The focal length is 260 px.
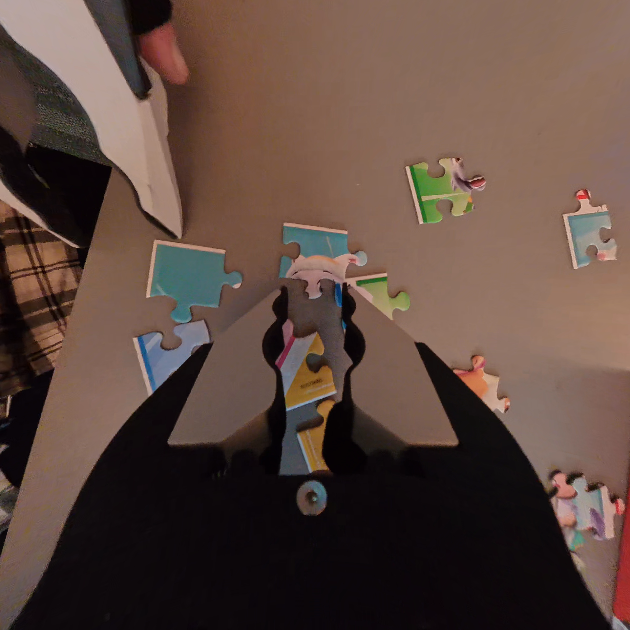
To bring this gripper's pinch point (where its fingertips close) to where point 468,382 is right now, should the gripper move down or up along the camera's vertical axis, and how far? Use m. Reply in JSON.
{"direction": "down", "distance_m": 0.058}

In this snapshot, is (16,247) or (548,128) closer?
(548,128)

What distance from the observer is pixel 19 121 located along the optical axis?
11.7cm

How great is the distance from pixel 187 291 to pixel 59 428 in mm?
100

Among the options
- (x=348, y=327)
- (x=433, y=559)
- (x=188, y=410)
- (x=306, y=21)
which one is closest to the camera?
(x=433, y=559)

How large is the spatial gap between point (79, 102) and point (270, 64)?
0.368 ft

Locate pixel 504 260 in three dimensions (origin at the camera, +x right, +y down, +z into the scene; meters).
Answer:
(0.124, -0.036, 0.173)

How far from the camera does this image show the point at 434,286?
0.168 meters

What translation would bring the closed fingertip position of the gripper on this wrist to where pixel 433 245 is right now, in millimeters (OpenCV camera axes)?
(75, -29, 15)

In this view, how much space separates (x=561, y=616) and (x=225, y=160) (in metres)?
0.196

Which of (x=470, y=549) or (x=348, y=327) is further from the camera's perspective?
(x=348, y=327)

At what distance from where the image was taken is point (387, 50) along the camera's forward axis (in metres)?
0.164

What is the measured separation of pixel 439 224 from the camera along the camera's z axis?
0.168 meters

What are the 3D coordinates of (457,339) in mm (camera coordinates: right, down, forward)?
(91, 15, 169)

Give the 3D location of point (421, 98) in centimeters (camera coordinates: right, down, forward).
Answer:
(6.7, -13.7, 16.7)

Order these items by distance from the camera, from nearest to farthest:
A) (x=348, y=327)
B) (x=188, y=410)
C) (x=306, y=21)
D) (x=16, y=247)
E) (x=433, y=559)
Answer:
(x=433, y=559) → (x=188, y=410) → (x=348, y=327) → (x=306, y=21) → (x=16, y=247)

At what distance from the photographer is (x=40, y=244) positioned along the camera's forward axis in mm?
243

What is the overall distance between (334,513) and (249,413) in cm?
3.1

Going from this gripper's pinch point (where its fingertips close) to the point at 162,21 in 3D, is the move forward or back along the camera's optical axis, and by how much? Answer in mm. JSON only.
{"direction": "back", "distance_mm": 52}

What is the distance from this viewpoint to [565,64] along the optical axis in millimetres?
178

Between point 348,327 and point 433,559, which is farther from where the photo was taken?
point 348,327

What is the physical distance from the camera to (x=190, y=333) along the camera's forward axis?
151 millimetres

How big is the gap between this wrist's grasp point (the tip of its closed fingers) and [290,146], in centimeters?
8.7

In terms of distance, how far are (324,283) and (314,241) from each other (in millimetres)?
26

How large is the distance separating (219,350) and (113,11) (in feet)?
0.339

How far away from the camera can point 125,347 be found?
14.7cm

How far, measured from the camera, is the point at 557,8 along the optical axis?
6.98 inches
